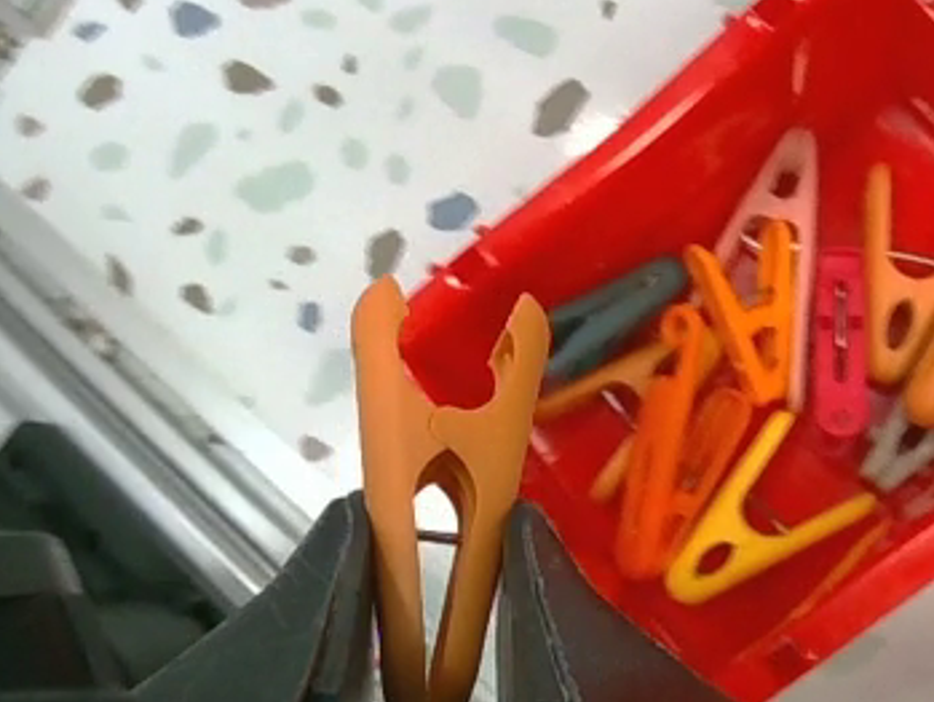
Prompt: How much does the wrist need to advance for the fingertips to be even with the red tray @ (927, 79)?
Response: 153 mm

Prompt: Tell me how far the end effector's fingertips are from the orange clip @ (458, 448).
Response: 14 mm

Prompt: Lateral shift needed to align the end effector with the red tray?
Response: Right: 125 mm

